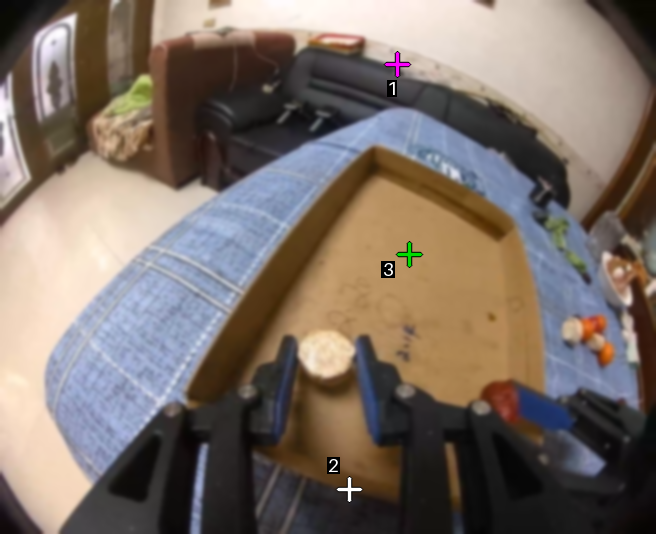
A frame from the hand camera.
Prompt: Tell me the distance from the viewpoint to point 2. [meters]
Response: The camera is separated from point 2 by 0.076 metres.

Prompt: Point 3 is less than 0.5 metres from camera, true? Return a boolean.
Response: true

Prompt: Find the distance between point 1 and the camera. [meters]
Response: The depth of point 1 is 1.077 metres.

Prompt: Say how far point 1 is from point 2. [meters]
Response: As the crow flies, point 1 to point 2 is 1.747 metres.

